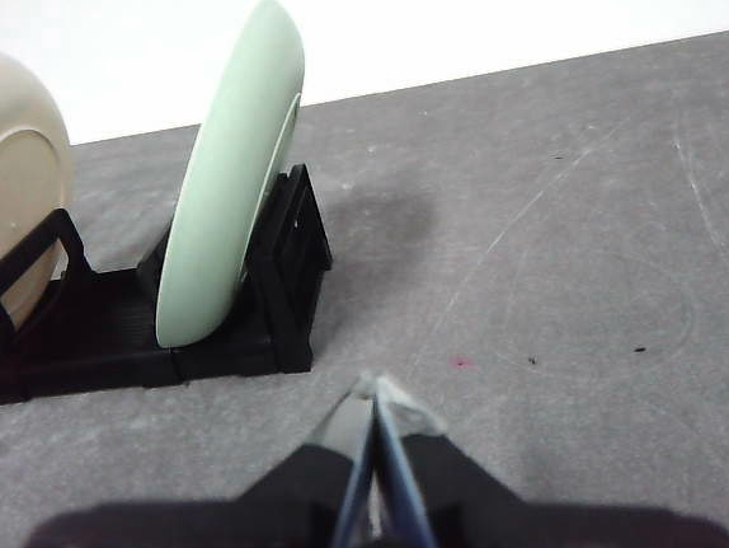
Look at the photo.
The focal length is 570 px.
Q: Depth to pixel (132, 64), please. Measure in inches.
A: 29.2
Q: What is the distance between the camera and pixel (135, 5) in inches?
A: 27.7
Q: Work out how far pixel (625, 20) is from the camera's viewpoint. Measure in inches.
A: 26.0
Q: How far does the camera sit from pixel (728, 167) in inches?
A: 16.1
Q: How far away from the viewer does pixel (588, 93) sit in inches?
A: 22.8
